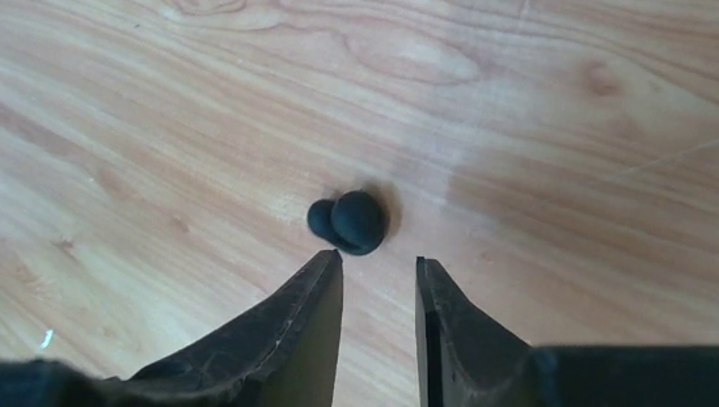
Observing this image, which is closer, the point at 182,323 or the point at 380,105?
the point at 380,105

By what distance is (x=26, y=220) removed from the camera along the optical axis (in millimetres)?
335

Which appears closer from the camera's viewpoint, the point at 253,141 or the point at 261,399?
the point at 261,399

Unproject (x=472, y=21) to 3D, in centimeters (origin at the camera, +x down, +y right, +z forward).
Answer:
(-4.7, 2.9, 14.3)

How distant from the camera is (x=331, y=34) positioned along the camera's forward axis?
0.169 meters

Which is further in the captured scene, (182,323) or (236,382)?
(182,323)

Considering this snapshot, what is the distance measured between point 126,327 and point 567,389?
0.316 meters

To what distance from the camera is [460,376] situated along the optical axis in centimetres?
6.9

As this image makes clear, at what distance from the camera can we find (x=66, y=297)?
0.341 metres

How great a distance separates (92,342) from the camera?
342mm

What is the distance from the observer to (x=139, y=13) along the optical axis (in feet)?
0.711

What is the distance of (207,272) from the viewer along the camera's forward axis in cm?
25.0

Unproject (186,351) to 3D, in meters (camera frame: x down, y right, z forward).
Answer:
(0.022, -0.026, 0.086)

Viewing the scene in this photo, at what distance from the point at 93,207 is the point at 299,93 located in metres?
0.155

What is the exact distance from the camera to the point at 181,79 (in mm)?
216

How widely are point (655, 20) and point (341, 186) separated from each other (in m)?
0.105

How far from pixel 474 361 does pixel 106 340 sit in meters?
0.306
